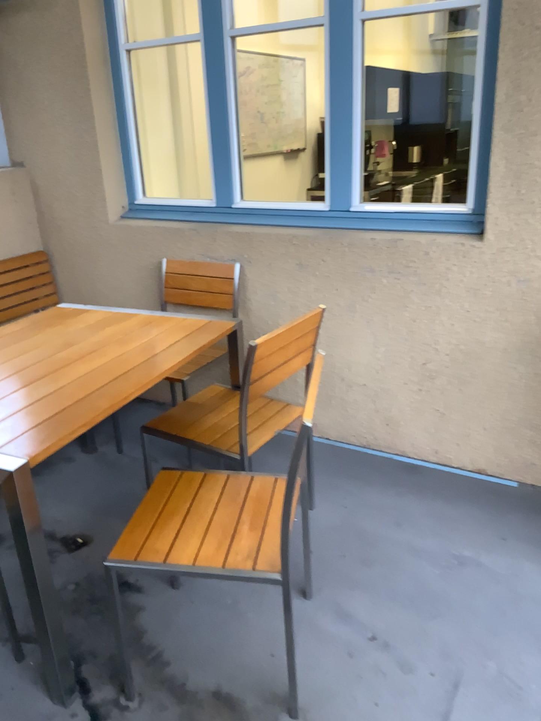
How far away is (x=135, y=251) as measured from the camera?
3.17 m

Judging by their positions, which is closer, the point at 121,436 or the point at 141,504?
the point at 141,504

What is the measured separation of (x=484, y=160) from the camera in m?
2.19

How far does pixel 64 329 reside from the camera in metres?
2.32

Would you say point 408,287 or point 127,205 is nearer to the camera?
point 408,287

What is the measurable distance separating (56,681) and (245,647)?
0.52 meters

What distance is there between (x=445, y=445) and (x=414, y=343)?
18.8 inches

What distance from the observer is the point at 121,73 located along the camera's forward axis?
3059mm

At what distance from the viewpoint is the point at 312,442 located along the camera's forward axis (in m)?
2.94

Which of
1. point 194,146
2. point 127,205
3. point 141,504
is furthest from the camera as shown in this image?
point 194,146

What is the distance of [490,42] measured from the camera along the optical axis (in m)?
2.12

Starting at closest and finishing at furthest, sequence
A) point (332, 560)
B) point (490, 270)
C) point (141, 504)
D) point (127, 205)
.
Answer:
point (141, 504), point (332, 560), point (490, 270), point (127, 205)

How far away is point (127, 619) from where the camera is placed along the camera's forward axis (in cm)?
190

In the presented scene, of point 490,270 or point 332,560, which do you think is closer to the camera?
point 332,560

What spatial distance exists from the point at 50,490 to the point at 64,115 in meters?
1.89

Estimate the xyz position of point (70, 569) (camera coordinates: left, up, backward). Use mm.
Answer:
(691, -752, -2100)

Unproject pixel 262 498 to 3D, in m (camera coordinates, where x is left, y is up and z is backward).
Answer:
(0.02, -0.41, -1.71)

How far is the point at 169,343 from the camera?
212 centimetres

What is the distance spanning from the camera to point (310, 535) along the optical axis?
226 cm

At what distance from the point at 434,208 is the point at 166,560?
71.4 inches

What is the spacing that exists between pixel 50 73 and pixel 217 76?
0.88m

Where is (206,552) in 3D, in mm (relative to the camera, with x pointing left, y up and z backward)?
(157, -494, -1495)

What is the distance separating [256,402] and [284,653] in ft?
2.63
